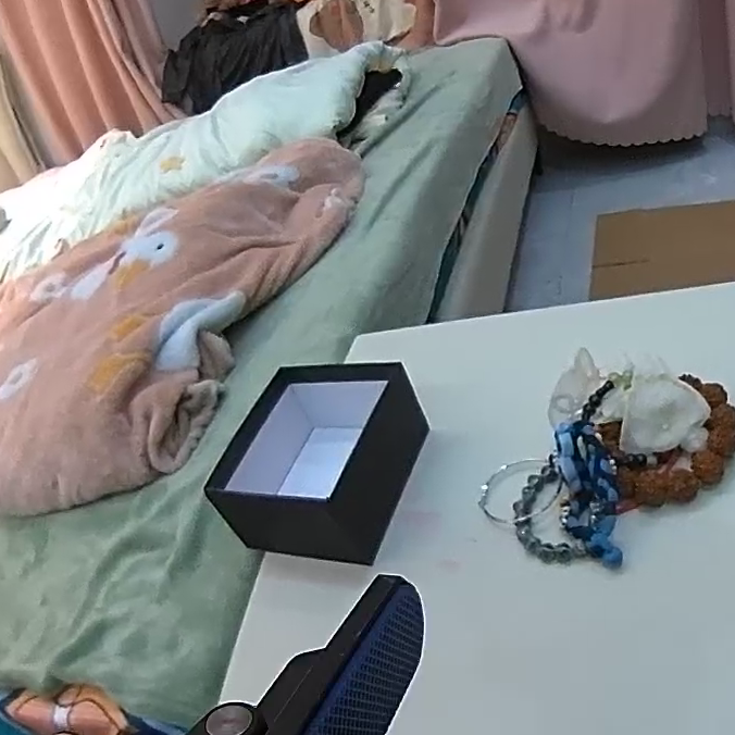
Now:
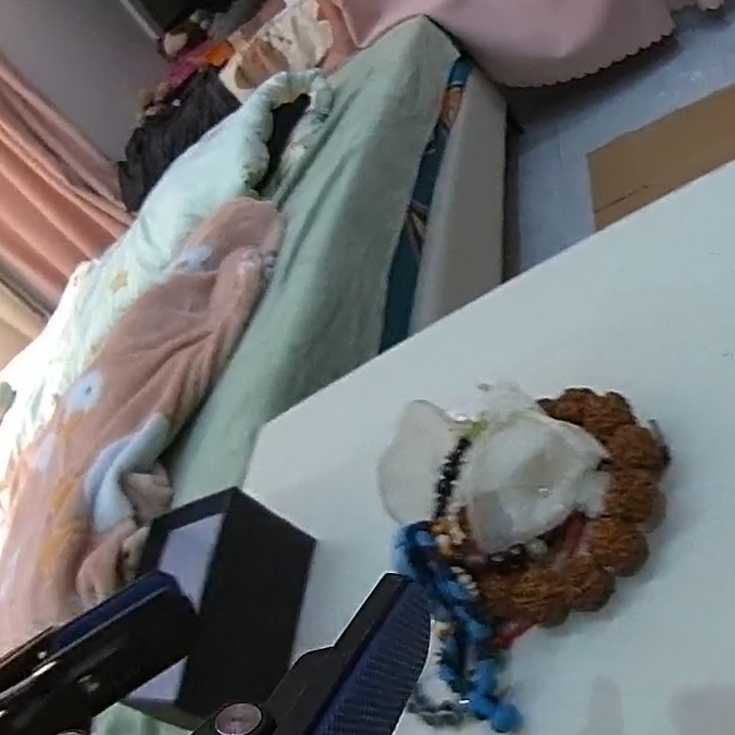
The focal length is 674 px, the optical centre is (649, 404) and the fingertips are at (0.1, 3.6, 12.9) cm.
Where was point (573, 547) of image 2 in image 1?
[677, 464]
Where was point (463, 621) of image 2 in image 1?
[601, 488]
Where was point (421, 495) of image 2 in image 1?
[574, 408]
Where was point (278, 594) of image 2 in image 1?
[399, 458]
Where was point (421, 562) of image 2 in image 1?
[581, 445]
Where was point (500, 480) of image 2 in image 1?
[643, 412]
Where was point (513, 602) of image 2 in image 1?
[637, 485]
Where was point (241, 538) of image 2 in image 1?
[393, 403]
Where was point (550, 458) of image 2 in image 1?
[679, 407]
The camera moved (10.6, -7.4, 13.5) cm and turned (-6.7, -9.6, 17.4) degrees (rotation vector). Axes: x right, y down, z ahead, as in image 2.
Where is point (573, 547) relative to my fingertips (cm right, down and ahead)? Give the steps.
In image 1: (677, 464)
Lens distortion: small
Without the rotation = (677, 464) rotated by (6.7, 9.6, -17.4) degrees = (795, 358)
Shift in x = 795 − 573 = 222 px
Pixels from centre = 795 − 649 = 146 px
Depth = (focal length × move right − pixels from centre × move ahead) ÷ shift = (674 × 10.6 − 146 × 13.5) ÷ 222 = (7144.4 − 1971) ÷ 222 = 5173.4 ÷ 222 = 23.3 cm
Right of the camera = (x − centre x) × depth ÷ focal length = (573 − 649) × 23.3 ÷ 674 = -2.6 cm
Down from the camera = (y − centre y) × depth ÷ focal length = (547 − 404) × 23.3 ÷ 674 = 4.9 cm
From the fingertips = (right, down, depth) − fingertips = (-2.6, 4.9, 23.3) − (0.1, 3.6, 12.9) = (-2.7, 1.3, 10.4) cm
Between the fingers? no
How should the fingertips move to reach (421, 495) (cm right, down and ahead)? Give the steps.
In image 1: (574, 408)
Lens distortion: small
Without the rotation = (574, 408) rotated by (6.7, 9.6, -17.4) degrees = (678, 335)
Shift in x = 678 − 421 = 257 px
Pixels from centre = 678 − 649 = 29 px
Depth = (focal length × move right − pixels from centre × move ahead) ÷ shift = (674 × 10.6 − 29 × 13.5) ÷ 257 = (7144.4 − 391.5) ÷ 257 = 6752.9 ÷ 257 = 26.3 cm
Right of the camera ≈ -9.4 cm
Down from the camera ≈ 3.7 cm
From the fingertips = (right, down, depth) − fingertips = (-9.4, 3.7, 26.3) − (0.1, 3.6, 12.9) = (-9.5, 0.1, 13.4) cm
Between the fingers? no
